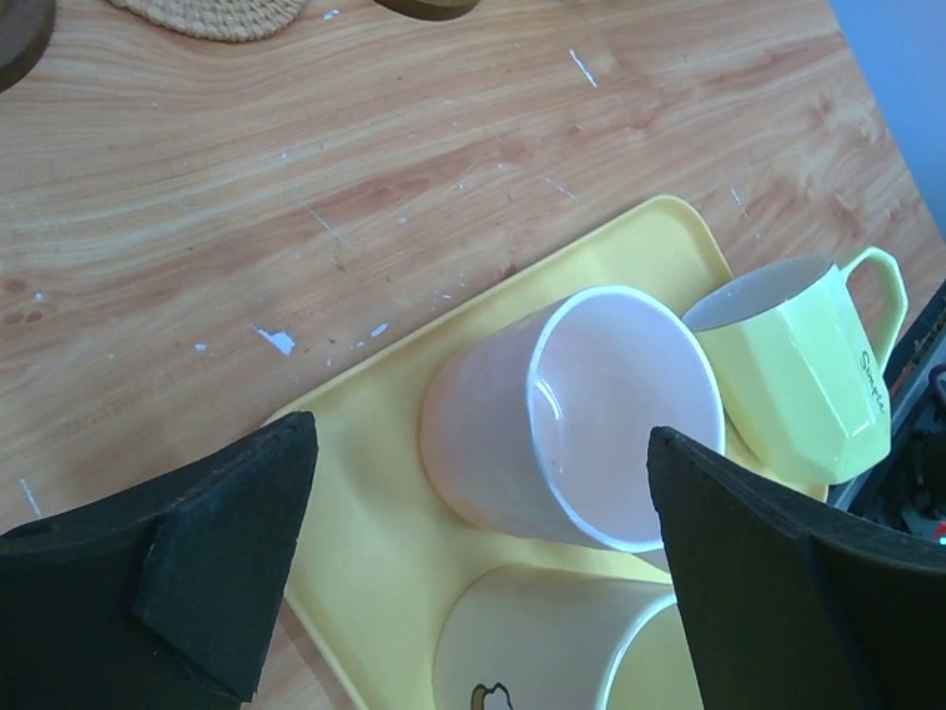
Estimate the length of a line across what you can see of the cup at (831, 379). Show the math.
True size: about 12.1 cm
Edge pixels: (777, 263), (871, 465)
Size in the image = sqrt((871 - 777)^2 + (465 - 263)^2) = 223 px
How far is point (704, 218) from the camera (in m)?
0.380
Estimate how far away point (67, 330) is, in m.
0.191
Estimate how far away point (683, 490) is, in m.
0.121
